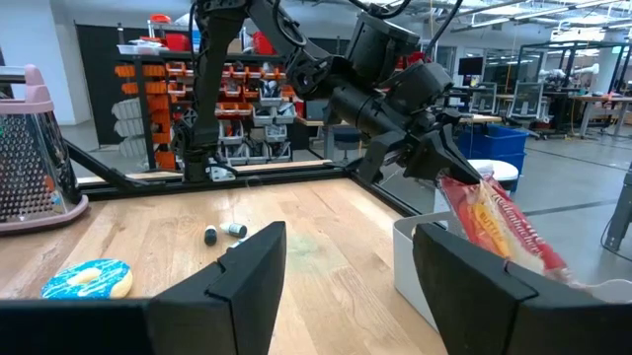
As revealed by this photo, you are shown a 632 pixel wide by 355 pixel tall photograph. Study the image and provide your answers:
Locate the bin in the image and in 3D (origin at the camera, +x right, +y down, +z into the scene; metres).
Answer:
(404, 264), at (0.098, 0.095, 0.364)

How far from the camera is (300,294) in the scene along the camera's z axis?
0.376 m

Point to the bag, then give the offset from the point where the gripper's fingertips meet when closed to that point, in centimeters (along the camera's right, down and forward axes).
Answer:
(502, 235), offset (16.3, 3.3, 19.2)

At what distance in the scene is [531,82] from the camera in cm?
479.8

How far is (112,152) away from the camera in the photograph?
130.49 inches

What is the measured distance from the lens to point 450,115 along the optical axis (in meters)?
0.397

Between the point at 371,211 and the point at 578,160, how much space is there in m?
4.703

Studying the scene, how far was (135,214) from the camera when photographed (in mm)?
582

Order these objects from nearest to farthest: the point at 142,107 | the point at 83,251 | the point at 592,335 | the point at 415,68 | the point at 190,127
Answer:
1. the point at 592,335
2. the point at 415,68
3. the point at 83,251
4. the point at 190,127
5. the point at 142,107

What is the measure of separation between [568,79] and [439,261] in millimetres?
6169

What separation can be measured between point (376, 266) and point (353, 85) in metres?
0.239

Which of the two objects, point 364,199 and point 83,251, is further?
point 364,199

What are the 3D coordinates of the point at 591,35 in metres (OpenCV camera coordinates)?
(4.068, -2.162, 4.765)

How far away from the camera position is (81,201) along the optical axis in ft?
1.861

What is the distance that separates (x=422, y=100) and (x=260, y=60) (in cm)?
193.3

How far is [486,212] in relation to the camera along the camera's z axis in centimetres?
31.7

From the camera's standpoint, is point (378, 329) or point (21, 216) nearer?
point (378, 329)

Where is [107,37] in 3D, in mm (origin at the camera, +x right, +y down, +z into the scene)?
(-2167, -1468, 3275)

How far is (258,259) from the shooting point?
0.076 m
